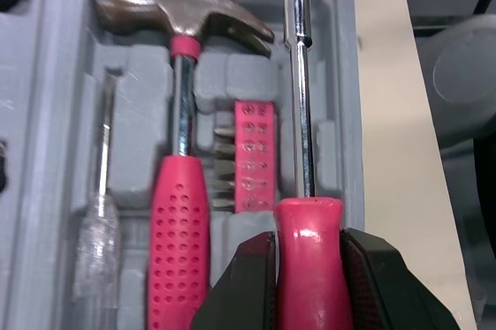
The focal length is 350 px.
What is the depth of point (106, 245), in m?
0.130
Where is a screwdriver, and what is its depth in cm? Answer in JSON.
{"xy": [305, 292], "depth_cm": 8.3}
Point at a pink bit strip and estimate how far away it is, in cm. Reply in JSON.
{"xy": [252, 154], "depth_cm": 13.6}
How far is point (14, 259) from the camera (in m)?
0.122
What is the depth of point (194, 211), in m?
0.132
